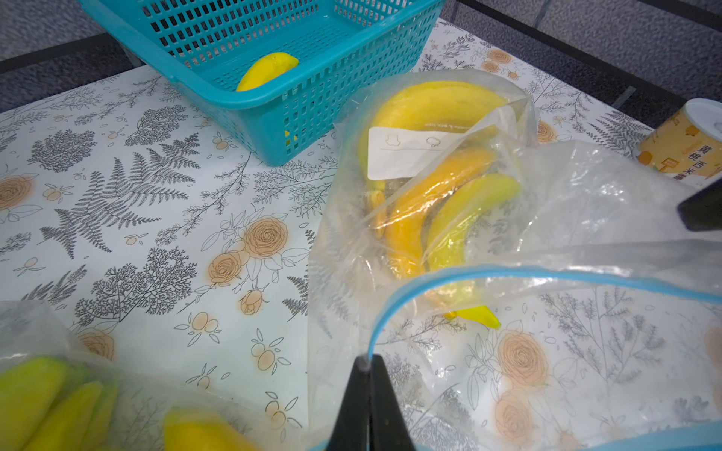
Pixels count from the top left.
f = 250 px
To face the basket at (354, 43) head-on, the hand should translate 8 mm left and 119 mm up.
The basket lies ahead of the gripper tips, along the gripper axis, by 195 mm.
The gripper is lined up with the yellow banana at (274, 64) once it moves 108 mm left and 110 mm up.
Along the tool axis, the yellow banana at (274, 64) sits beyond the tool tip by 291 mm.
